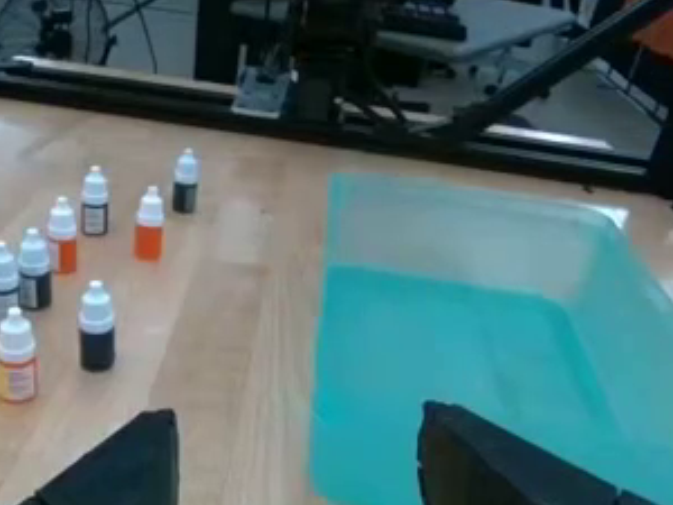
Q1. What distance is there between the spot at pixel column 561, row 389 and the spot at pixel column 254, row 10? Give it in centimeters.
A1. about 82.0 cm

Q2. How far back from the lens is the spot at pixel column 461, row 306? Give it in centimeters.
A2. about 50.2 cm

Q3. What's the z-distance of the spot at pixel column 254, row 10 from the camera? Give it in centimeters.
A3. about 108.3 cm

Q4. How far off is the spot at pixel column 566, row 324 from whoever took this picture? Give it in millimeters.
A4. about 504 mm

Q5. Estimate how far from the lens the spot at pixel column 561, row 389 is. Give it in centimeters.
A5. about 43.4 cm

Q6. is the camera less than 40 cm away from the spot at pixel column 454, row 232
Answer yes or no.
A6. no

